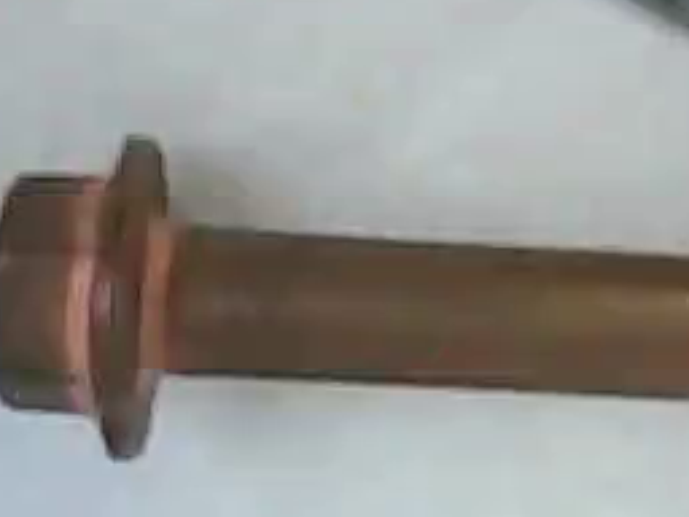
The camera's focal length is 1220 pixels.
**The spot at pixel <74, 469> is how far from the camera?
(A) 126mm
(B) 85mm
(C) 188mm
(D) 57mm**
(C)

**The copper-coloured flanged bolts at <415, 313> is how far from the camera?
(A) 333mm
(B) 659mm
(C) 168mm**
(C)

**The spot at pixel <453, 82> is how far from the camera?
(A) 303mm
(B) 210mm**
(B)

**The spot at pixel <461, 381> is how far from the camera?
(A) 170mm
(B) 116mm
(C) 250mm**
(A)

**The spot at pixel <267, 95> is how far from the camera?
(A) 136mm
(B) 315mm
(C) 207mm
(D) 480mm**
(C)

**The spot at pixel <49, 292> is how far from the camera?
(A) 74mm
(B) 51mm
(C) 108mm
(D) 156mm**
(D)

